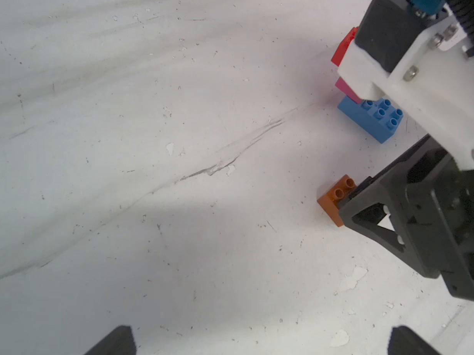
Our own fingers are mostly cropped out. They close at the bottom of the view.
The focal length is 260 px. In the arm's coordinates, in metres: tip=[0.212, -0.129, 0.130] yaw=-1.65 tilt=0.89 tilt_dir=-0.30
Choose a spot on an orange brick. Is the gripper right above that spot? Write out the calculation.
Orange brick: pixel (329, 201)
Going straight down, the gripper lands at: (227, 324)
Gap right in the image ≈ 0.086 m
Gap up in the image ≈ 0.095 m
Image right, in the arm's axes = (cos(yaw), sin(yaw)) = (cos(-1.65), sin(-1.65)) = (-0.079, -0.997)
Image up, in the arm's axes = (-sin(yaw), cos(yaw)) = (0.997, -0.079)
Move = gap right · image right + gap up · image up = 0.086 · (-0.079, -0.997) + 0.095 · (0.997, -0.079) = (0.088, -0.093) m
New position = tip + move = (0.212, -0.129) + (0.088, -0.093) = (0.300, -0.222) m
Distance to move = √(0.088² + (-0.093)²) = 0.128 m
Lined up (within 0.02 m)? 0.128 ≥ 0.02, so no
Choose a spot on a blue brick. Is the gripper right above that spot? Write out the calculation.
Blue brick: pixel (378, 116)
Going straight down, the gripper lands at: (227, 324)
Gap right in the image ≈ 0.142 m
Gap up in the image ≈ 0.183 m
Image right, in the arm's axes = (cos(yaw), sin(yaw)) = (cos(-1.65), sin(-1.65)) = (-0.079, -0.997)
Image up, in the arm's axes = (-sin(yaw), cos(yaw)) = (0.997, -0.079)
Move = gap right · image right + gap up · image up = 0.142 · (-0.079, -0.997) + 0.183 · (0.997, -0.079) = (0.171, -0.156) m
New position = tip + move = (0.212, -0.129) + (0.171, -0.156) = (0.383, -0.285) m
Distance to move = √(0.171² + (-0.156)²) = 0.231 m
Lined up (within 0.02 m)? 0.231 ≥ 0.02, so no
